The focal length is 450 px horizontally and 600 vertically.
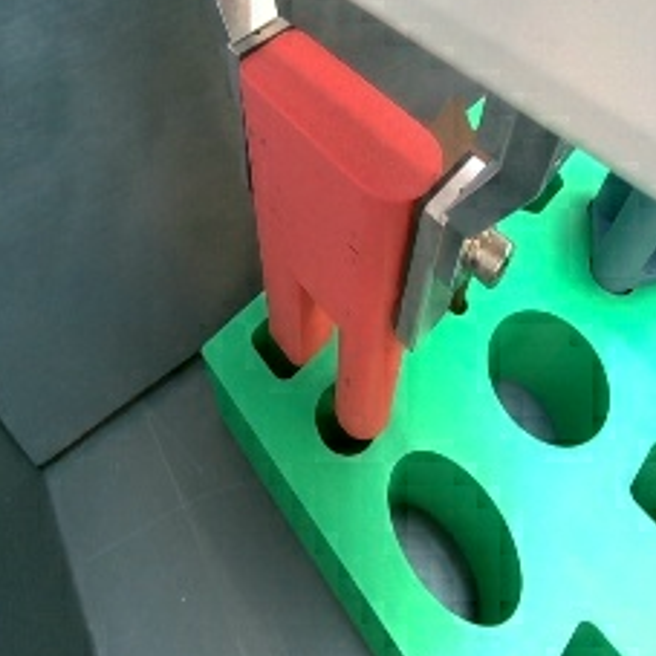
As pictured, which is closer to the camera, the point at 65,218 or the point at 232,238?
the point at 65,218

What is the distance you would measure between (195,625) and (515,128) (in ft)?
0.637

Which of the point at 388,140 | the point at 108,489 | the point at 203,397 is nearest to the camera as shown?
the point at 388,140

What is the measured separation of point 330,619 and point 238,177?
17.2cm

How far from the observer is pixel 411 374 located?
200 mm

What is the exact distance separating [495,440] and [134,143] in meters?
0.195

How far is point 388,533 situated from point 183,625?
10.1 centimetres

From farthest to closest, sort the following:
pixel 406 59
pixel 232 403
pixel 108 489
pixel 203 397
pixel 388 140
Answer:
pixel 406 59 > pixel 203 397 > pixel 108 489 > pixel 232 403 > pixel 388 140

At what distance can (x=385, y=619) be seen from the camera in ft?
0.518

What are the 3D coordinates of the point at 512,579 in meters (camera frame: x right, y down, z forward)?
(0.069, 0.071, 0.172)

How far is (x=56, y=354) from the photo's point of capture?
216 millimetres

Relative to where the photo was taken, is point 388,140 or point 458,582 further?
point 458,582

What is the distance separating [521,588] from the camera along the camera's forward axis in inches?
6.49

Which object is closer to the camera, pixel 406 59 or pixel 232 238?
pixel 232 238

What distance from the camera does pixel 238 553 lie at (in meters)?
0.213

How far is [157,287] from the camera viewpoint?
0.765ft

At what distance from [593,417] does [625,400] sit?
0.016 metres

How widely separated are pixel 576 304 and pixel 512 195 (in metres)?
0.148

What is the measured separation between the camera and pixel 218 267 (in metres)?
0.247

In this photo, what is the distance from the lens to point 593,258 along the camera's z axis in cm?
22.7

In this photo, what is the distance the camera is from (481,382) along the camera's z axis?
200 mm

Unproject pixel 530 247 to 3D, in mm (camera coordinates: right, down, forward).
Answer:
(103, -31, 235)

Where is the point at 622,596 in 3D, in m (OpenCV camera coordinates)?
(0.104, 0.071, 0.164)
